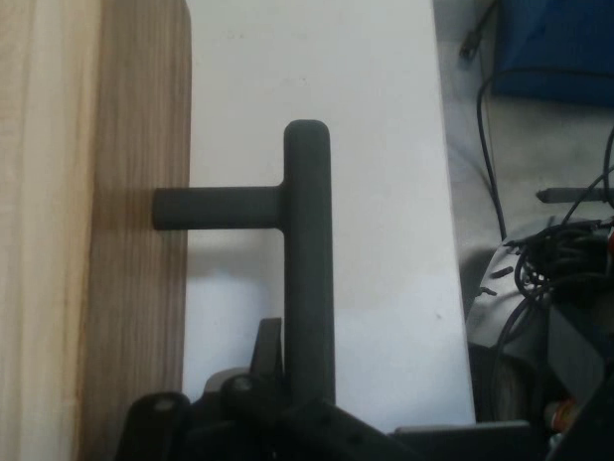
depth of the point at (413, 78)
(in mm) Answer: Close to 274 mm.
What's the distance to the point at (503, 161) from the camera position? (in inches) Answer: Maybe 42 in.
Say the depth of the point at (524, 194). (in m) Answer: The point at (524, 194) sits about 1.05 m away.
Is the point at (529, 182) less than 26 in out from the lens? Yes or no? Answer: No.
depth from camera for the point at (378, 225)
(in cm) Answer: Somewhere near 26 cm.
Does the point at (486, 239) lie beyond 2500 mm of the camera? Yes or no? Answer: No.
